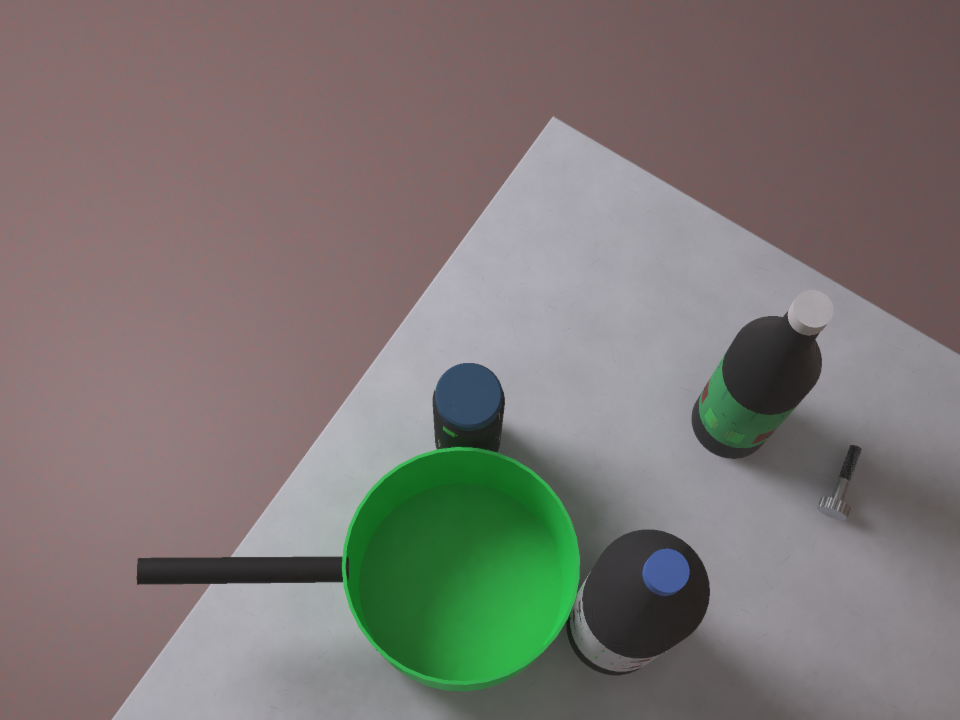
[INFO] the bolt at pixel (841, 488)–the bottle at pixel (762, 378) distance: 0.222 metres
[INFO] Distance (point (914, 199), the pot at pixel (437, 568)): 1.321 metres
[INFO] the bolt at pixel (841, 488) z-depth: 1.178 metres
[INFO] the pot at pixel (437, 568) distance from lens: 1.164 metres
